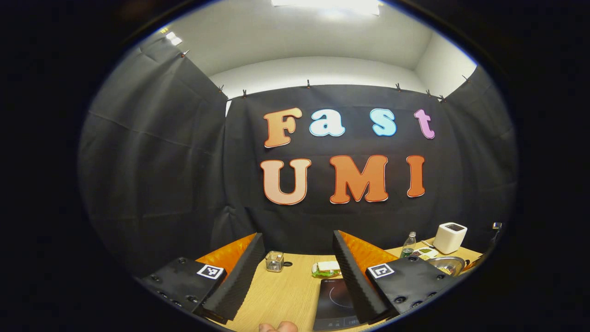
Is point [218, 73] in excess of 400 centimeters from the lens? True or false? false
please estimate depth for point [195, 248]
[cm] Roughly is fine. Looks like 50 centimeters.
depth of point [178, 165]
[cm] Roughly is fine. I'd say 52 centimeters.
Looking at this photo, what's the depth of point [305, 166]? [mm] The depth is 865 millimeters.
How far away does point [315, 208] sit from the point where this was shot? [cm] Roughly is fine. Approximately 81 centimeters.
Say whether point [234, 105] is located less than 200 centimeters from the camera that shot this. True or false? true
